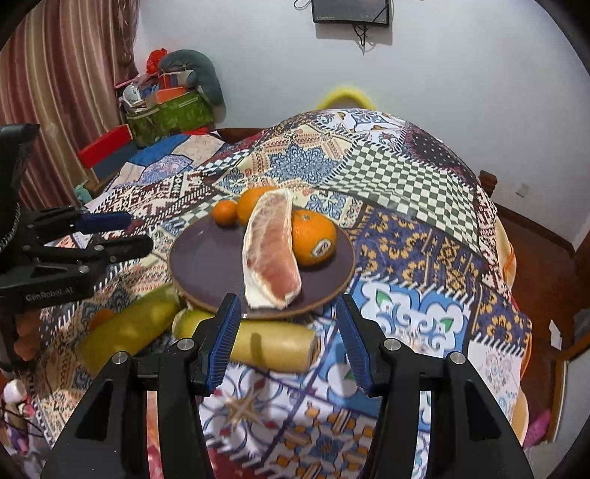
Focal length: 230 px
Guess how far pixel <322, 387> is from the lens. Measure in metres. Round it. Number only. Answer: 0.14
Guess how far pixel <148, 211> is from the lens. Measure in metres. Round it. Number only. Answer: 0.29
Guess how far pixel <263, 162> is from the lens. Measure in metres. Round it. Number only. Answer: 0.41
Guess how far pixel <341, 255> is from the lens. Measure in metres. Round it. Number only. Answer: 0.23
